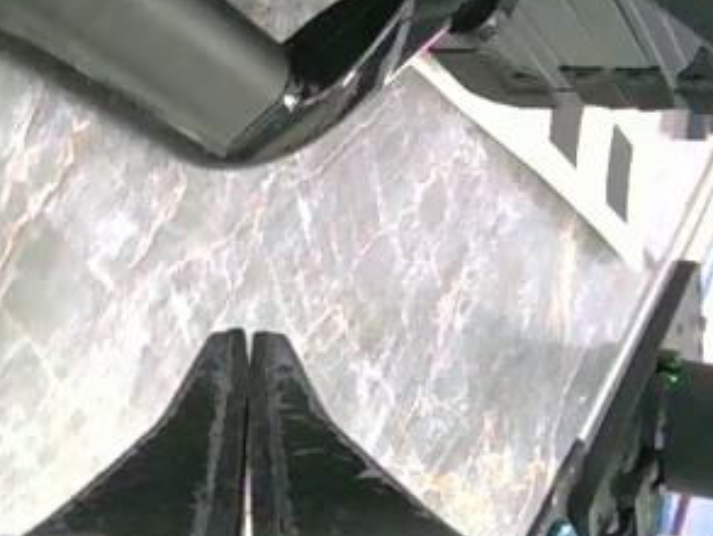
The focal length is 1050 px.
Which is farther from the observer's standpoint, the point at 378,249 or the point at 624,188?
the point at 624,188

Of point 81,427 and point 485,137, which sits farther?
point 485,137

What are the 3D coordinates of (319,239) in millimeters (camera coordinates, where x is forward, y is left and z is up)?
(249, 9, 7)

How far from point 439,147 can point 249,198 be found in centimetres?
9.4

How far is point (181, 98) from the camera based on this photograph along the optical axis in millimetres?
169

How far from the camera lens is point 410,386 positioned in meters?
0.30

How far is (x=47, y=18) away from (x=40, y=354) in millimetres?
58

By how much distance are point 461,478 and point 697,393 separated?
20.0cm

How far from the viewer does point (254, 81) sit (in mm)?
179

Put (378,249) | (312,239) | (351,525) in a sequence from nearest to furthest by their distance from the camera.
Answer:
(351,525), (312,239), (378,249)

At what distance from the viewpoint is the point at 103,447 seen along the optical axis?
0.19 m

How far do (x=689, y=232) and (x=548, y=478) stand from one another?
0.740 ft

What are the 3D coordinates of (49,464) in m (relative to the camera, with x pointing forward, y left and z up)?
(0.176, 0.052, -0.033)

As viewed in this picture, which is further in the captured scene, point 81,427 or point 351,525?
point 81,427

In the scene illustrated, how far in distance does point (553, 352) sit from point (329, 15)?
24.1 centimetres

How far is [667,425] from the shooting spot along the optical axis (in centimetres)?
49.6

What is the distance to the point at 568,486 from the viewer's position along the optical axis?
0.44 metres

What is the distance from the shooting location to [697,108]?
0.870 ft

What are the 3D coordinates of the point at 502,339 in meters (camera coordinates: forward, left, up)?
(0.359, -0.048, -0.024)

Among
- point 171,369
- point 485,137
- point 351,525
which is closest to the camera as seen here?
point 351,525

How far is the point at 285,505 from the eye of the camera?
0.280 ft

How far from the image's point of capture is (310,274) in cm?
24.6

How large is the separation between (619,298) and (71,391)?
34.4cm
